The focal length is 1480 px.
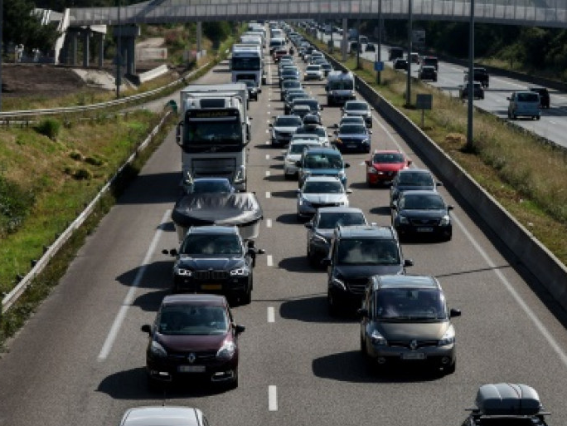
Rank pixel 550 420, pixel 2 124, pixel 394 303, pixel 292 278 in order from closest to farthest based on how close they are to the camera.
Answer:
pixel 550 420 < pixel 394 303 < pixel 292 278 < pixel 2 124

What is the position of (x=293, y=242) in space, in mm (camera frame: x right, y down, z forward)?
(303, 841, 43042)

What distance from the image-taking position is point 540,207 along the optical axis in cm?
4944

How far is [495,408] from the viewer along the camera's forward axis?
17804 mm

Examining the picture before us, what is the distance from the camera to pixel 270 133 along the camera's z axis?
78.2 meters

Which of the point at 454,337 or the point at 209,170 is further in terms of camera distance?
the point at 209,170

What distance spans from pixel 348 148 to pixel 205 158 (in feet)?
67.2

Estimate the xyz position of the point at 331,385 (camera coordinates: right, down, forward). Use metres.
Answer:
(0.82, 2.95, 25.45)

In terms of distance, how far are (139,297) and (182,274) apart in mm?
1910

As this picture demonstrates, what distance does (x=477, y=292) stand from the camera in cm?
3456

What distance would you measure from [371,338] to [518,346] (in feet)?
12.3

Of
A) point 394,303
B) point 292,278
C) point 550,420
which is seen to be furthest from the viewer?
point 292,278

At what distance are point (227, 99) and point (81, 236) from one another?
905cm

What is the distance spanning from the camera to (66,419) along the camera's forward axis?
23.3 m

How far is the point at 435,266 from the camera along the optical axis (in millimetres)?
38134

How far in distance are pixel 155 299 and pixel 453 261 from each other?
29.6 feet

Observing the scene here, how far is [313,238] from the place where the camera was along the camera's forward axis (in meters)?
38.3

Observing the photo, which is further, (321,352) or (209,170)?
(209,170)

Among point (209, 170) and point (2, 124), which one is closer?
point (209, 170)

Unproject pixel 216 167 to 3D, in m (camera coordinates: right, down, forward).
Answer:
(-2.23, -1.53, 49.97)

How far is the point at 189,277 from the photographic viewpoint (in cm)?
3272

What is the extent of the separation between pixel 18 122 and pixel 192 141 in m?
19.7

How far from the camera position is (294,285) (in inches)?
1415
